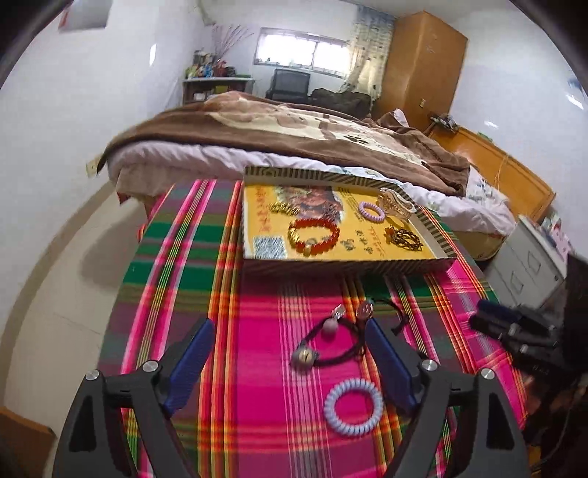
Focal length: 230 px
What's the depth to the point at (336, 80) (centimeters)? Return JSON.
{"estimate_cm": 207.7}
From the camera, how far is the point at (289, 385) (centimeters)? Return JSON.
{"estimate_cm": 16.8}
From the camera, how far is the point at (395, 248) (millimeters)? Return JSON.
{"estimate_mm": 326}
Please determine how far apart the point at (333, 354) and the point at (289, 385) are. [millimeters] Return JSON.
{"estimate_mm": 52}
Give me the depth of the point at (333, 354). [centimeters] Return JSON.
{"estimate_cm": 19.6}
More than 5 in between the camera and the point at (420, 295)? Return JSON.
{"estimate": true}
